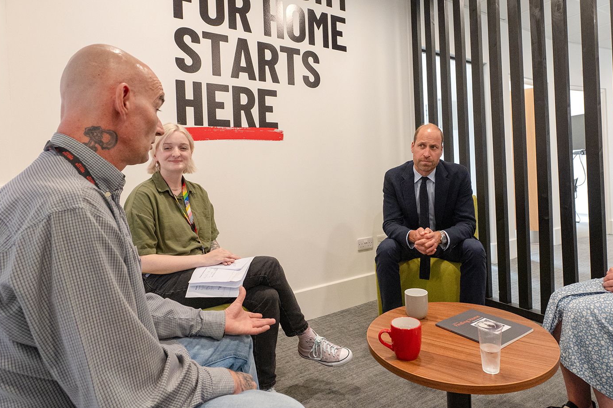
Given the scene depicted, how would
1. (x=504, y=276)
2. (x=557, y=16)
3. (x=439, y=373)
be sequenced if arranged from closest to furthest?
(x=439, y=373) → (x=557, y=16) → (x=504, y=276)

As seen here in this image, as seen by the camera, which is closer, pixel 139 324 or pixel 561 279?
pixel 139 324

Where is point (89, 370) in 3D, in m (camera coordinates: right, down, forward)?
(-0.38, 0.30, 0.76)

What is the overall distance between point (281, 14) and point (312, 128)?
0.88 meters

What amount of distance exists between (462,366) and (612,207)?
6.56 meters

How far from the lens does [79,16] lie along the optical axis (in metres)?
2.27

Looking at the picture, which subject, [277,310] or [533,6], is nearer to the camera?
[277,310]

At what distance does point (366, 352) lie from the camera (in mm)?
2398

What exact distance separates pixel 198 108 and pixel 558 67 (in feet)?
7.79

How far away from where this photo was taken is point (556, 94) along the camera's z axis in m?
2.36

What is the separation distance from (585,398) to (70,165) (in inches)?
77.7

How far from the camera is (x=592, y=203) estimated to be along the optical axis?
2229 mm

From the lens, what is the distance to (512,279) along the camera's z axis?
3831 millimetres

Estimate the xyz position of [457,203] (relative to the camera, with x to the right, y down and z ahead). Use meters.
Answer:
(1.02, -0.01, 2.52)

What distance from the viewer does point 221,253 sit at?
2.01 m

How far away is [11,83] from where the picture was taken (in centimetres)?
216

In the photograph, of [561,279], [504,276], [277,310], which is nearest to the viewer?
[277,310]

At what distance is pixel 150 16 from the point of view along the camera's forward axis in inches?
95.9

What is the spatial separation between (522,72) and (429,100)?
0.88m

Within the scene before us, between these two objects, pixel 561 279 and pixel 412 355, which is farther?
pixel 561 279

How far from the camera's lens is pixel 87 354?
76 cm

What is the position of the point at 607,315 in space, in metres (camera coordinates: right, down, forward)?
(1.06, 0.39, 1.30)

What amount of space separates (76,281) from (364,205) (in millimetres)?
2739
